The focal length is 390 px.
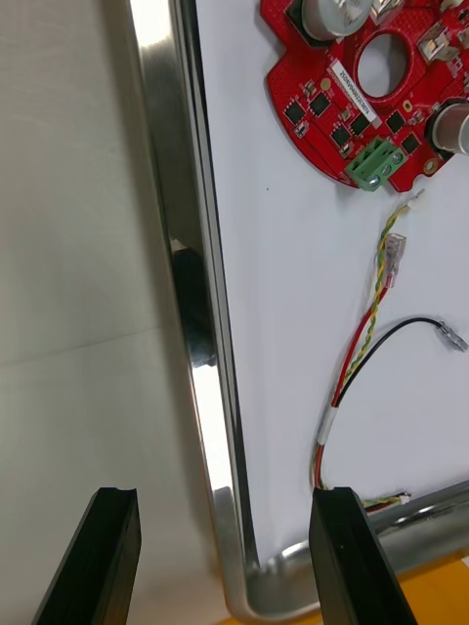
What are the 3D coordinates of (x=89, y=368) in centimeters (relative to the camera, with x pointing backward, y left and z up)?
(-15.5, 5.5, -2.3)

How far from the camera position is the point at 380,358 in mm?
194

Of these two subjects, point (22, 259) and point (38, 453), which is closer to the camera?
point (22, 259)

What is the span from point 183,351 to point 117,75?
0.313ft

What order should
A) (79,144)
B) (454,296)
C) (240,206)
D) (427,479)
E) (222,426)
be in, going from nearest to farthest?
(79,144), (240,206), (222,426), (454,296), (427,479)

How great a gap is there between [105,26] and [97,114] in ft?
0.079

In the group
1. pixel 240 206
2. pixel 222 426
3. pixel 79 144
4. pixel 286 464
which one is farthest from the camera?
pixel 286 464

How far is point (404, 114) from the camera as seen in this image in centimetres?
13.7

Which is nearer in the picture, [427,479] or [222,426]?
[222,426]

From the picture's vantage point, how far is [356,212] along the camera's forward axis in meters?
0.159

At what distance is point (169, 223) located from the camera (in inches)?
5.10

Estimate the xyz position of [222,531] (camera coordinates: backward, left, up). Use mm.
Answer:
(-190, 2, -109)

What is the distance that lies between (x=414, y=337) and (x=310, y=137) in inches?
4.49

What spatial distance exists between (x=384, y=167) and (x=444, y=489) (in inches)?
8.90

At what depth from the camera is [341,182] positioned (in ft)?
0.489

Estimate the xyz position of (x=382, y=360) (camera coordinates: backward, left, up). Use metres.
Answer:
(-0.195, -0.079, -0.025)

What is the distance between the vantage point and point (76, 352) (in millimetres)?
151

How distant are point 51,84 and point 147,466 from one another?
159 millimetres

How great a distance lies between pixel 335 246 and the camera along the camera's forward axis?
0.534ft

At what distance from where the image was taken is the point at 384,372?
199mm

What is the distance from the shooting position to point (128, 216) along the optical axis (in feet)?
0.447

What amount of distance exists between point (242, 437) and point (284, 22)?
0.166 meters

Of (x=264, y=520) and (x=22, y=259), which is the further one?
(x=264, y=520)
